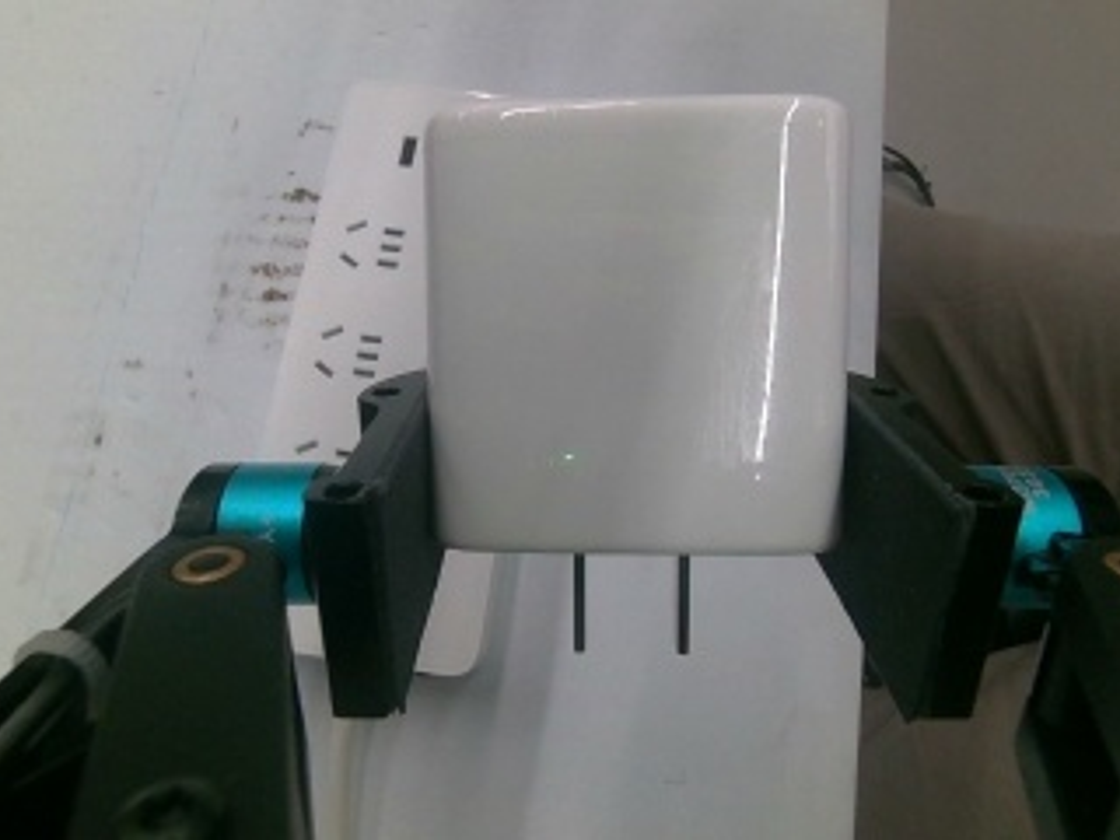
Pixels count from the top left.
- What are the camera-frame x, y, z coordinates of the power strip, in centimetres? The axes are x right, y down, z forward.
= (-7.3, -3.0, 26.9)
